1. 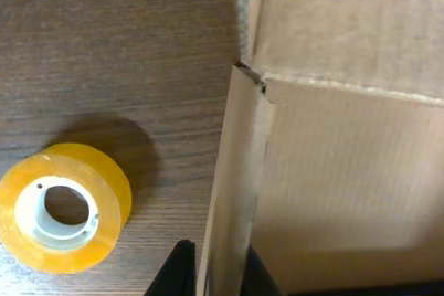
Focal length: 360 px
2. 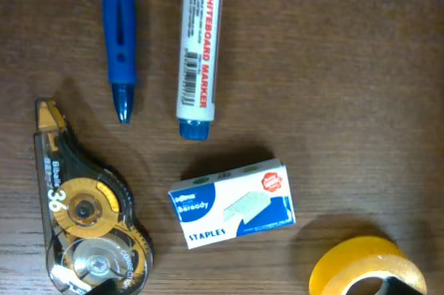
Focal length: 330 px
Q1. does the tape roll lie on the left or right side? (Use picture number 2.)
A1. right

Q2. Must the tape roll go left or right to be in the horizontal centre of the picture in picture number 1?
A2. right

